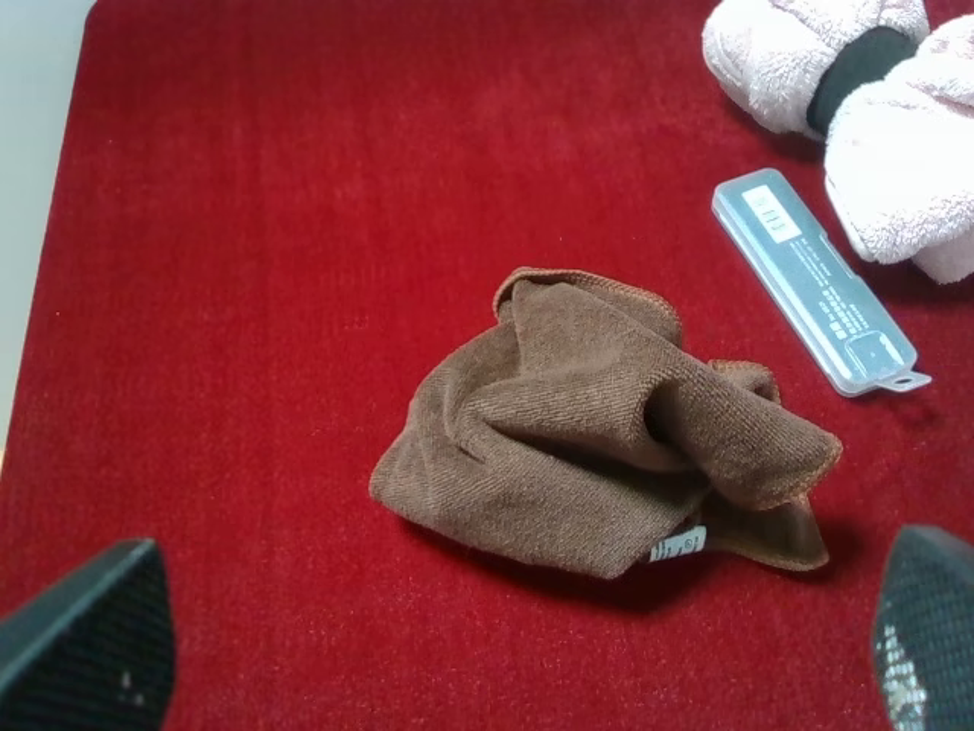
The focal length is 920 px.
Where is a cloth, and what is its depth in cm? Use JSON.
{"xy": [601, 442], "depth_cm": 31.0}
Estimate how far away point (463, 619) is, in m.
0.36
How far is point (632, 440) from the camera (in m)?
0.30
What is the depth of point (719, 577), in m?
0.36
